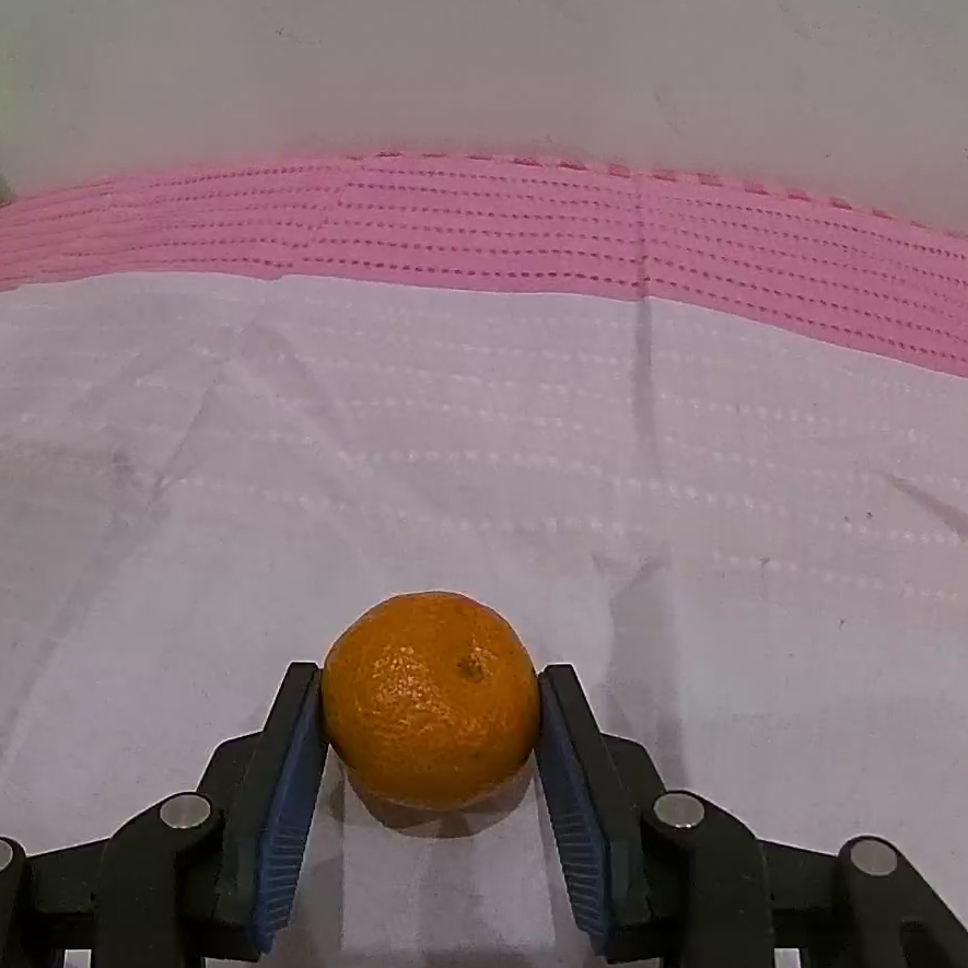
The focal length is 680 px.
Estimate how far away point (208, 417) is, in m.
0.21
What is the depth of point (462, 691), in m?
0.10
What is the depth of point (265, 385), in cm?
21.8
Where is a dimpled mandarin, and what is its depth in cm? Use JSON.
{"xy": [430, 699], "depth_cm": 10.2}
